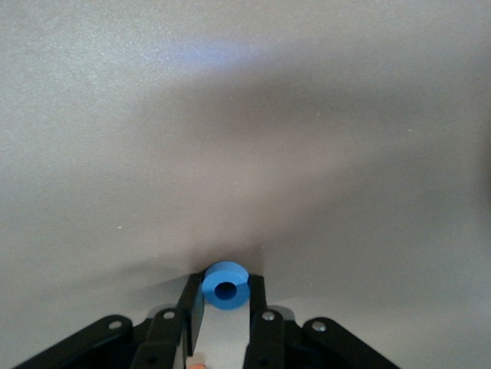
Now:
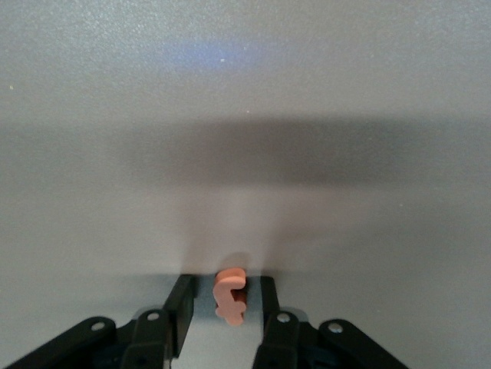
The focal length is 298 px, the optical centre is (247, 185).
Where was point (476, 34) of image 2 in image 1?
[316, 149]
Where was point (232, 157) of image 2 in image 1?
[156, 290]
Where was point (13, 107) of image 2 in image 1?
out of view
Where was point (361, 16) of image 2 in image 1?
[216, 163]
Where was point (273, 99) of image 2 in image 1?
[171, 241]
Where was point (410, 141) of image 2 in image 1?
[297, 238]
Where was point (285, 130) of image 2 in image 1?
[190, 260]
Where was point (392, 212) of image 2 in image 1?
[306, 293]
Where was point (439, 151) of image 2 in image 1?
[325, 238]
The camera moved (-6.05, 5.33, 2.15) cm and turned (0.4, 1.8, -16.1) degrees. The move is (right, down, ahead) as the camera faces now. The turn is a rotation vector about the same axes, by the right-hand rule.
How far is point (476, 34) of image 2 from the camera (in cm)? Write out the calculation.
Match in image 1: (316, 149)
Lens distortion: small
Corrected for the turn = (316, 149) rotated by (-0.4, -1.8, 16.1) degrees = (313, 170)
Shift in x = 313 - 476 = -163 px
Pixels from centre = 313 - 247 = 66 px
Depth = (focal length × move right - pixels from centre × move ahead) / shift = (298 × (-6.05) - 66 × 2.15) / (-163) = (-1802.9 - 141.9) / (-163) = -1944.8 / (-163) = 11.9 cm
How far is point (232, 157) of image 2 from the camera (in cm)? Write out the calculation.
Match in image 1: (156, 290)
Lens distortion: small
Corrected for the turn = (156, 290) rotated by (-0.4, -1.8, 16.1) degrees = (119, 262)
Shift in x = 119 - 232 = -113 px
Pixels from centre = 119 - 247 = -128 px
Depth = (focal length × move right - pixels from centre × move ahead) / shift = (298 × (-6.05) - (-128) × 2.15) / (-113) = (-1802.9 - (-275.2)) / (-113) = -1527.7 / (-113) = 13.5 cm
